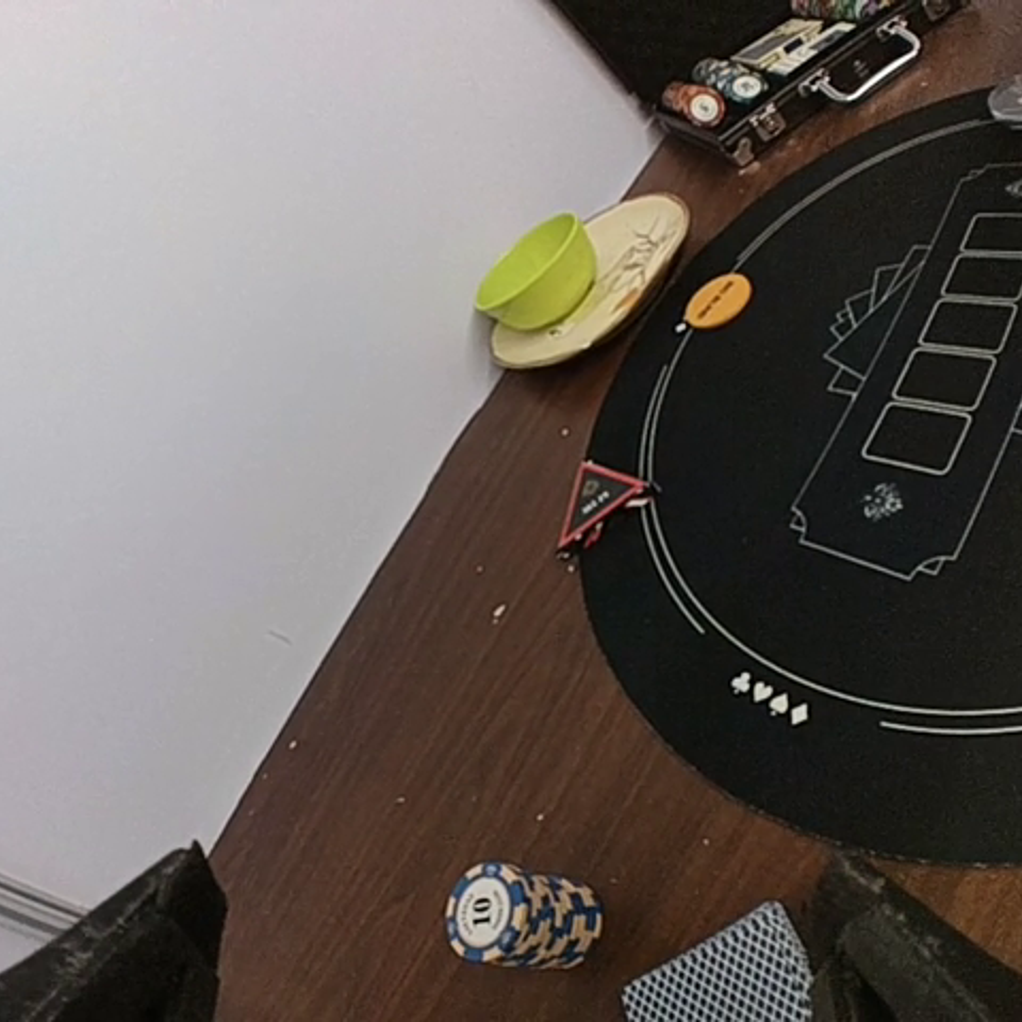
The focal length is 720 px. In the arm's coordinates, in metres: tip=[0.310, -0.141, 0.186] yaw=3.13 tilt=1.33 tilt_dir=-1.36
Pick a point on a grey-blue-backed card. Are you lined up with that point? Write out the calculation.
Grey-blue-backed card: at (724, 976)
Going straight down, the gripper lands at: (869, 987)
Gap right in the picture ≈ -0.046 m
Gap up in the picture ≈ 0.016 m
Picture right, in the arm's axes = (cos(yaw), sin(yaw)) = (cos(3.13), sin(3.13)) = (-1.000, 0.012)
Picture up, in the arm's axes = (-sin(yaw), cos(yaw)) = (-0.012, -1.000)
Move = gap right × picture right + gap up × picture up = -0.046 × (-1.000, 0.012) + 0.016 × (-0.012, -1.000) = (0.046, -0.017) m
New position = tip + move = (0.310, -0.141) + (0.046, -0.017) = (0.356, -0.158) m
Length of the move = √(0.046² + (-0.017)²) = 0.049 m
Lined up (within 0.02 m)? 0.049 ≥ 0.02, so no
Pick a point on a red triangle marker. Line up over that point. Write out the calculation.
Red triangle marker: at (599, 505)
Going straight down, the gripper lands at: (869, 987)
Gap right in the picture ≈ -0.072 m
Gap up in the picture ≈ 0.272 m
Picture right, in the arm's axes = (cos(yaw), sin(yaw)) = (cos(3.13), sin(3.13)) = (-1.000, 0.012)
Picture up, in the arm's axes = (-sin(yaw), cos(yaw)) = (-0.012, -1.000)
Move = gap right × picture right + gap up × picture up = -0.072 × (-1.000, 0.012) + 0.272 × (-0.012, -1.000) = (0.069, -0.273) m
New position = tip + move = (0.310, -0.141) + (0.069, -0.273) = (0.379, -0.414) m
Length of the move = √(0.069² + (-0.273)²) = 0.282 m
Lined up to begin with (within 0.02 m)? 0.282 ≥ 0.02, so no
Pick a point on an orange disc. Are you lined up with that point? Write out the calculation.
Orange disc: at (716, 301)
Going straight down, the gripper lands at: (869, 987)
Gap right in the picture ≈ 0.039 m (measured parallel to the ground, though from here the point appears left of the landing spot)
Gap up in the picture ≈ 0.396 m
Picture right, in the arm's axes = (cos(yaw), sin(yaw)) = (cos(3.13), sin(3.13)) = (-1.000, 0.012)
Picture up, in the arm's axes = (-sin(yaw), cos(yaw)) = (-0.012, -1.000)
Move = gap right × picture right + gap up × picture up = 0.039 × (-1.000, 0.012) + 0.396 × (-0.012, -1.000) = (-0.044, -0.396) m
New position = tip + move = (0.310, -0.141) + (-0.044, -0.396) = (0.266, -0.537) m
Length of the move = √((-0.044)² + (-0.396)²) = 0.398 m
Lined up (within 0.02 m)? 0.398 ≥ 0.02, so no
